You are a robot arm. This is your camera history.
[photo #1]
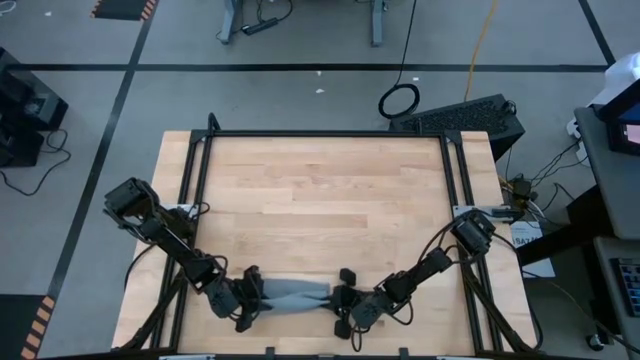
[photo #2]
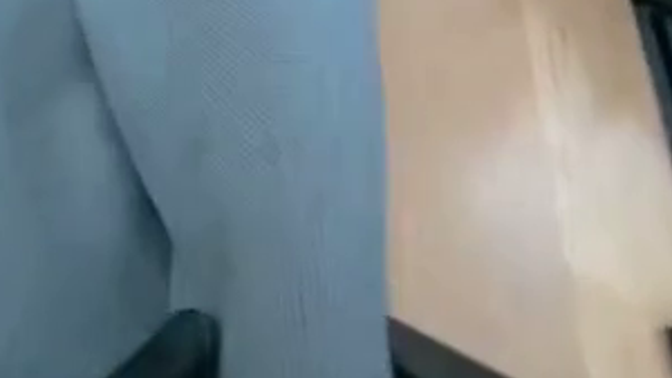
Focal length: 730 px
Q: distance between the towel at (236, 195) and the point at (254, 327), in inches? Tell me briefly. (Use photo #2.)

I get 0.8 inches.

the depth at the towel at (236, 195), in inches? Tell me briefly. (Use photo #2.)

I'd say 4.1 inches.

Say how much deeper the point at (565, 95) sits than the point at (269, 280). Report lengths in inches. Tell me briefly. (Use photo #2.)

Something like 4.6 inches.

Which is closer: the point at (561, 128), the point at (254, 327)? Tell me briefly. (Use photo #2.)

The point at (254, 327) is closest.

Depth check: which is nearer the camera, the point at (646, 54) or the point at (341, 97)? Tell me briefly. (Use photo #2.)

Should be the point at (341, 97).

